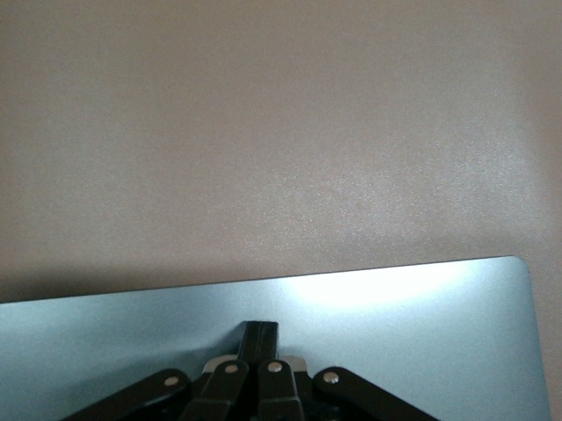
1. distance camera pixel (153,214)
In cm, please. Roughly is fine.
About 17 centimeters
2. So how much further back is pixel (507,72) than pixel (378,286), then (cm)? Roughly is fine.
About 3 centimeters
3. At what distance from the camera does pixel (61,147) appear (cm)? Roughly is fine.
About 16 centimeters
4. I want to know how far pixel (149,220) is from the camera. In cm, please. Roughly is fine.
About 17 centimeters
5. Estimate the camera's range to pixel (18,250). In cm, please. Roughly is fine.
About 16 centimeters
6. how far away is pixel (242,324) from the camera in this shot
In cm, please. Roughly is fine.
About 16 centimeters
